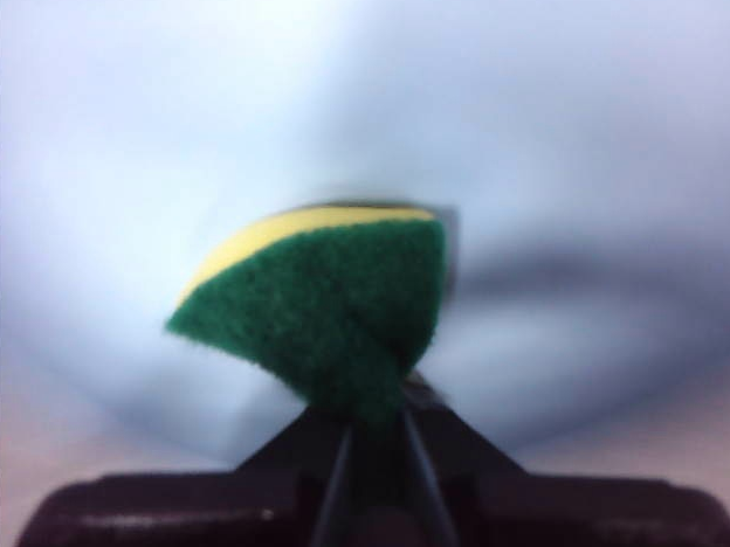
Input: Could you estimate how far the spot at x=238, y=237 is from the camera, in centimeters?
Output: 12.9 centimeters
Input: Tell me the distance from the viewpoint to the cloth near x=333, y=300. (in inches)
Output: 4.4 inches
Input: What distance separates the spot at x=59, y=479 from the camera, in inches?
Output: 6.7 inches
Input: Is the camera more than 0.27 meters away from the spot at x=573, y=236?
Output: no
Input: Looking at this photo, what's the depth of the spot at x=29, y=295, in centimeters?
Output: 13.9 centimeters
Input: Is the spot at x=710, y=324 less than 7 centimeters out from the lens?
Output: no
